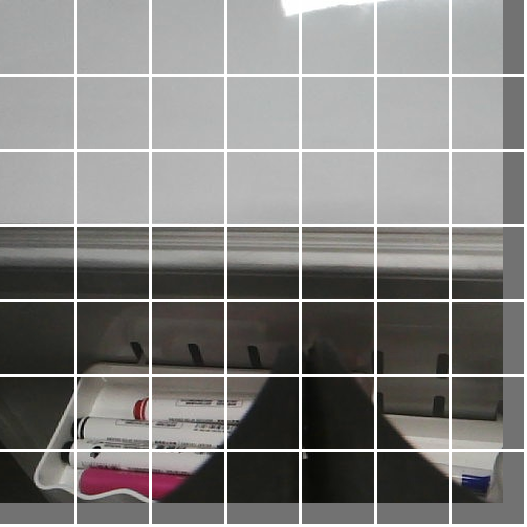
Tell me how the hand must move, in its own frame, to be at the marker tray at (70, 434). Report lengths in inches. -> 5.8 to the left, 6.1 down, 6.4 forward
